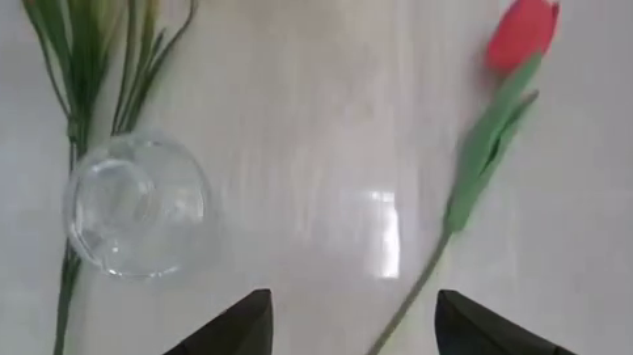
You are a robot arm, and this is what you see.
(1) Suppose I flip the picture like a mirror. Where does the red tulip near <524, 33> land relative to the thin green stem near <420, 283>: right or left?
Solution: Left.
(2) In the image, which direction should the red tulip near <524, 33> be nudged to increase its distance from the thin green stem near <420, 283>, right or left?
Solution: Right.
